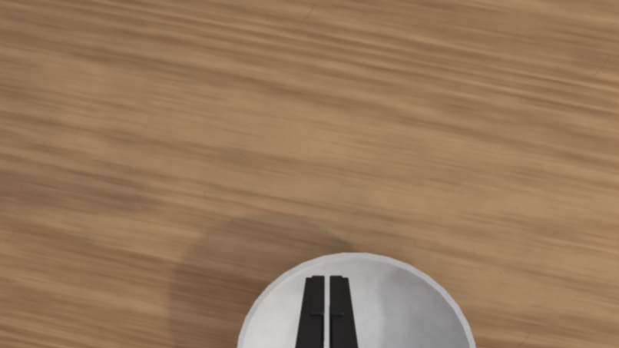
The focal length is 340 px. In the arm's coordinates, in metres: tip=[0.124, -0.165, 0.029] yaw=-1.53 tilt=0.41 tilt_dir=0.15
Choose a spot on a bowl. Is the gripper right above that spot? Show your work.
Bowl: at (383, 313)
Where the gripper would land: (330, 260)
Offset right in the image ≈ 0.031 m
Offset up in the image ≈ -0.040 m
Image right, in the arm's axes = (cos(yaw), sin(yaw)) = (cos(-1.53), sin(-1.53)) = (0.041, -0.999)
Image up, in the arm's axes = (-sin(yaw), cos(yaw)) = (0.999, 0.041)
Move = offset right × image right + offset up × image up = 0.031 × (0.041, -0.999) + (-0.040) × (0.999, 0.041) = (-0.039, -0.033) m
Target = tip + move = (0.124, -0.165) + (-0.039, -0.033) = (0.085, -0.198) m
Length of the move = √((-0.039)² + (-0.033)²) = 0.051 m
Lined up (within 0.02 m)? 0.051 ≥ 0.02, so no
